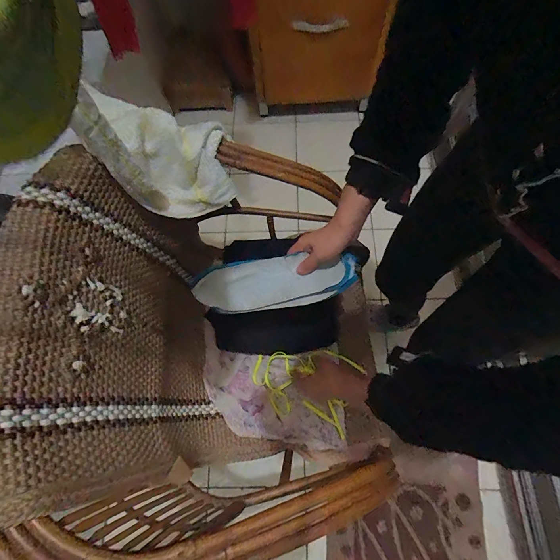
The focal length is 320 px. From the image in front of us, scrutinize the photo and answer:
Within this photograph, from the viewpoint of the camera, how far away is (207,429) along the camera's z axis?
652mm

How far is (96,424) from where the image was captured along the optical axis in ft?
1.380

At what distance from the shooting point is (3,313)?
362mm

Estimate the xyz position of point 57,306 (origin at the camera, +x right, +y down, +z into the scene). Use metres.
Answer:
(-0.284, 0.034, 0.405)

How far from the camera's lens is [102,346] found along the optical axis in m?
0.459

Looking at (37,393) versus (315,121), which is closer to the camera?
(37,393)

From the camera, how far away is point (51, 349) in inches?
15.39

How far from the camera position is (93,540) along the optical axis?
335 mm

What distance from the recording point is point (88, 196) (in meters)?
0.471

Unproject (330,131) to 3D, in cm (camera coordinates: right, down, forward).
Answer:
(25.5, -74.4, 158.4)

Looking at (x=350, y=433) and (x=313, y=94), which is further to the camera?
(x=313, y=94)

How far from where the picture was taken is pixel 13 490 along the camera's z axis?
1.013 feet

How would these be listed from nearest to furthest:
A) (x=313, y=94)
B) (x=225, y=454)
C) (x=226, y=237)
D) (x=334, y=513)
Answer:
(x=334, y=513) < (x=225, y=454) < (x=226, y=237) < (x=313, y=94)

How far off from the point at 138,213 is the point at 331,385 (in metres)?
0.509

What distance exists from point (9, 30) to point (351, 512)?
1.684 feet

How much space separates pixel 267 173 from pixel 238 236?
81.6 centimetres

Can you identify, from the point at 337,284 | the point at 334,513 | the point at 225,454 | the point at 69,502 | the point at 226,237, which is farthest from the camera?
the point at 226,237

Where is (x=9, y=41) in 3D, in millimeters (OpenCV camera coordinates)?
(-77, -67, 90)

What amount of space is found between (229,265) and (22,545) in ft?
1.262

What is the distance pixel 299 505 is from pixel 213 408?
336 mm

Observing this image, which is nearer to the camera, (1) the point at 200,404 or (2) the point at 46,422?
(2) the point at 46,422

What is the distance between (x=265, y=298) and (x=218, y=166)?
0.243m

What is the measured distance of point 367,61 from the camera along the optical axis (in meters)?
1.323
